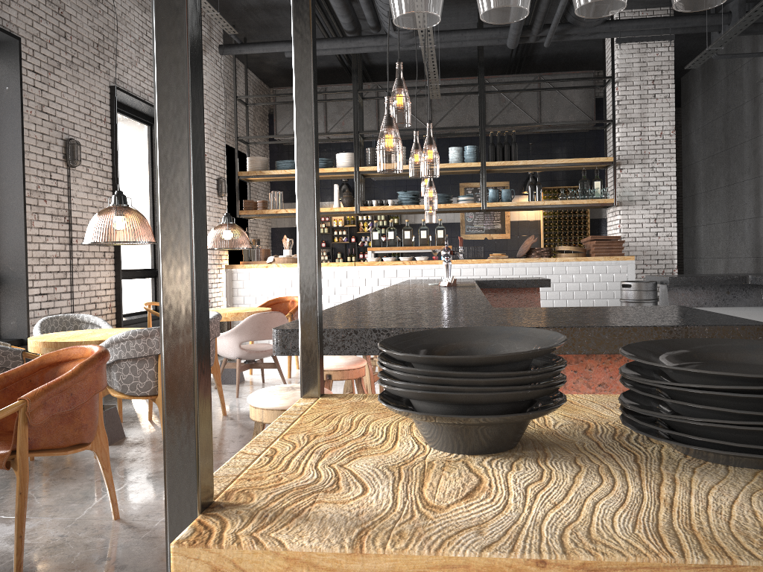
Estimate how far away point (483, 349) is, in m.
0.877
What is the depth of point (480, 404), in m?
0.880
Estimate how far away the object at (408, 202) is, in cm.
1019.2
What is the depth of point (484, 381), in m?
0.879
